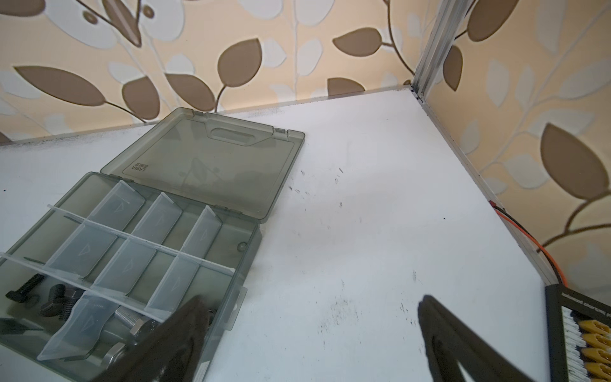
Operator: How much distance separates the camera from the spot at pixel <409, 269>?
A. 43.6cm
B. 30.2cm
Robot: B
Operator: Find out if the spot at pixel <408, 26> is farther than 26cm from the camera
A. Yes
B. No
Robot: A
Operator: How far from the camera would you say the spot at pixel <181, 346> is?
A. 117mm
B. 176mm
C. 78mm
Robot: C
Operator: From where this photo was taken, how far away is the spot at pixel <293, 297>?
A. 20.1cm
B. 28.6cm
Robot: B
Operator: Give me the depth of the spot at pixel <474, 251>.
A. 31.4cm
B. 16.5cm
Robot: A
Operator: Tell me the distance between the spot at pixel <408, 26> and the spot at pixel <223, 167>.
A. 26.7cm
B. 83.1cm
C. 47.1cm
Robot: C
